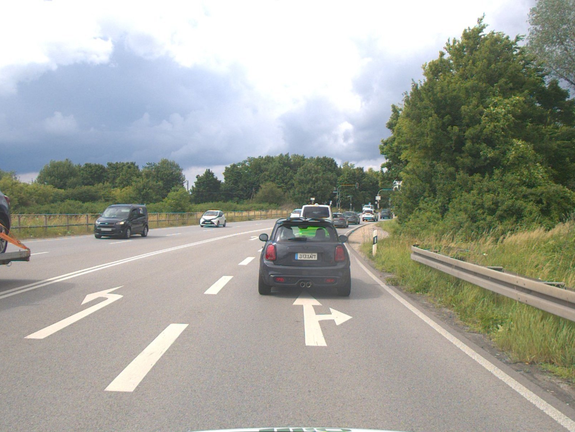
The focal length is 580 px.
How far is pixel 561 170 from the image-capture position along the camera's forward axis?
31.3 metres

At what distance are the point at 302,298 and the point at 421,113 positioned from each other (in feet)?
70.2

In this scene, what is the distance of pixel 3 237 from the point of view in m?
11.2

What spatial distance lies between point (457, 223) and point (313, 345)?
60.9ft

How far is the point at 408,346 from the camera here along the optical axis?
274 inches

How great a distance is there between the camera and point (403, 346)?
6.97 metres

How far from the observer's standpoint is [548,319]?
6.87 meters

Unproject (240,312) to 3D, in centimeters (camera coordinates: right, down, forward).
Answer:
(-73, 143, 898)

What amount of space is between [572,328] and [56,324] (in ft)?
20.7

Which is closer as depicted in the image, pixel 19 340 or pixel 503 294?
pixel 19 340

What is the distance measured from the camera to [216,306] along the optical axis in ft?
31.0

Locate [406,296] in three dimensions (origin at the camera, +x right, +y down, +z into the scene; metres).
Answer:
(2.28, 1.45, 11.13)

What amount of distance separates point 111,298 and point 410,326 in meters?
5.19

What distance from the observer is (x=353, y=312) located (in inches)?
364

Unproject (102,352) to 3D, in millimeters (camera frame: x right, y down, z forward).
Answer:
(-2012, 1411, 6280)

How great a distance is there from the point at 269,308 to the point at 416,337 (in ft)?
9.19

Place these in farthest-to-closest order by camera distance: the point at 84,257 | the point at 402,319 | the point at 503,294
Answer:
the point at 84,257 > the point at 402,319 > the point at 503,294

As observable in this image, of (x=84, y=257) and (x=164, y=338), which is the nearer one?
(x=164, y=338)

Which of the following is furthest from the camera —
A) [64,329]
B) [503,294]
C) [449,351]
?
[503,294]

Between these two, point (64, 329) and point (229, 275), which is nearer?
point (64, 329)

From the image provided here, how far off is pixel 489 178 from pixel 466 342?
64.0ft

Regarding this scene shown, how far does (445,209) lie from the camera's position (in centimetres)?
2890

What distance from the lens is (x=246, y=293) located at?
36.4ft
